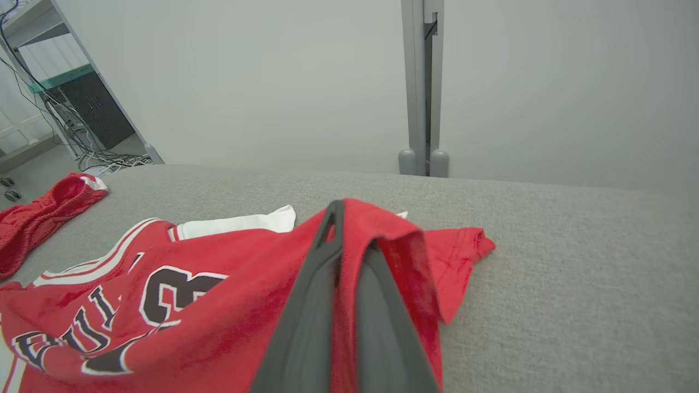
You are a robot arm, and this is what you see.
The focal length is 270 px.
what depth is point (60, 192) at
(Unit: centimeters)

41.0 cm

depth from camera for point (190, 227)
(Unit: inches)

9.8 in

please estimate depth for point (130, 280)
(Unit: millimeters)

197 mm

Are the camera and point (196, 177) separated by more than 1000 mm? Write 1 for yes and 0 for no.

0

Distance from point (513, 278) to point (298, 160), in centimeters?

63.7 cm

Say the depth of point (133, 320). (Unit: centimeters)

18.4 cm

